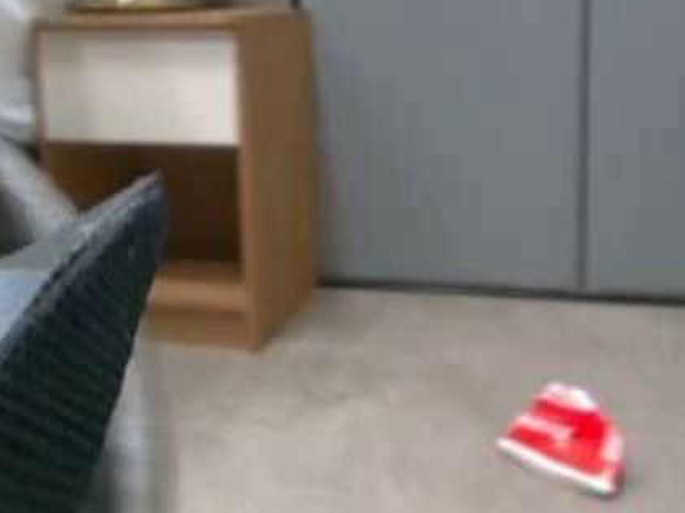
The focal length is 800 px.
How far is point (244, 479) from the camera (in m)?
1.02
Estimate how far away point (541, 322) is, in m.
1.50
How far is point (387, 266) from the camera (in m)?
1.66
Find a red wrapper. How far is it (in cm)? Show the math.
Location: (564, 436)
Opposite edges: (521, 412), (625, 458)
Span in pixels = √((625 - 521)² + (458 - 412)²) = 114 px
Physical span ≈ 14.6 cm
Depth = focal length · physical span / span in pixels = 800 · 14.6 / 114 = 102.5 cm
